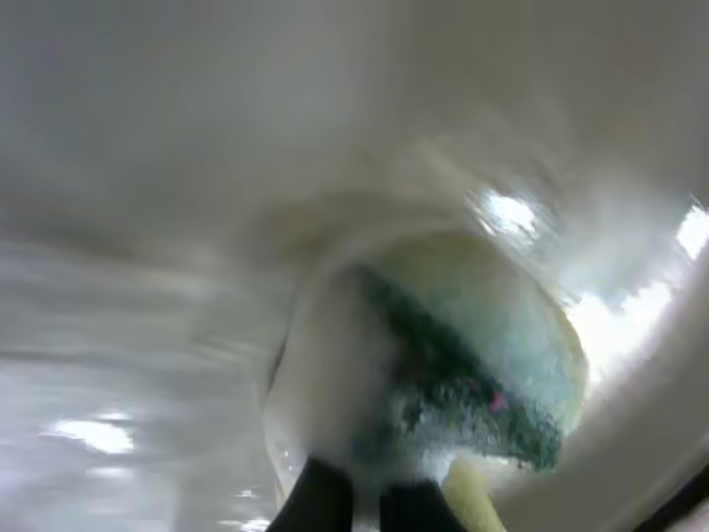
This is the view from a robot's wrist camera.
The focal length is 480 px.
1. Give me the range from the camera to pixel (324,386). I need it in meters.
0.075 m
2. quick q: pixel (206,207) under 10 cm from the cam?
Yep
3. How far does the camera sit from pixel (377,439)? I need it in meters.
0.071 m
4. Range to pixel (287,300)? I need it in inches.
3.0 in
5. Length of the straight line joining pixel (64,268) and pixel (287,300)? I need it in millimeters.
30 mm
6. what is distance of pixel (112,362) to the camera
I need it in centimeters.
6.9 cm
